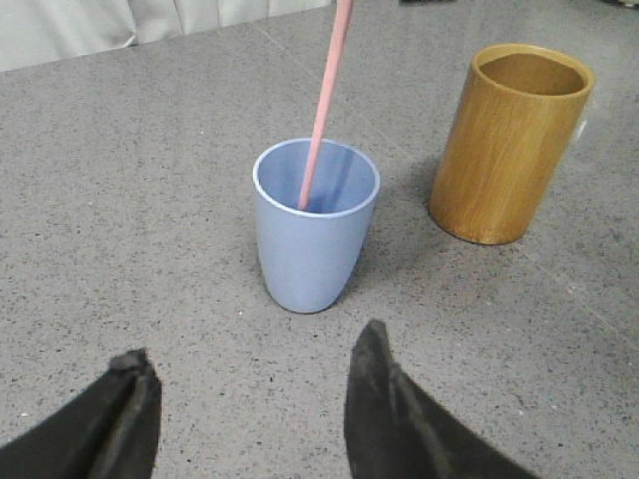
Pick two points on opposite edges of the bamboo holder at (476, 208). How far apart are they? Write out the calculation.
Physical size ≈ 7.8 cm
Edge pixels: (454, 120), (555, 164)
Size in pixels = √((555 − 454)² + (164 − 120)²) = 110 px
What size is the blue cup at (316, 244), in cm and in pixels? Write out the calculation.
Physical size ≈ 9.8 cm
Edge pixels: (316, 171), (316, 311)
Size in pixels = 311 − 171 = 140 px
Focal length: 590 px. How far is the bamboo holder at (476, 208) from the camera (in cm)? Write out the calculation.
Depth = focal length × physical size / size in pixels = 590 × 7.8 / 110 = 41.8 cm
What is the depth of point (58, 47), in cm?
66.8
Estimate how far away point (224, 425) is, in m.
0.358
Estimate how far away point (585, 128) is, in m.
0.601
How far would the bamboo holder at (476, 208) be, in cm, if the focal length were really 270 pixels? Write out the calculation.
Depth = focal length × physical size / size in pixels = 270 × 7.8 / 110 = 19.1 cm
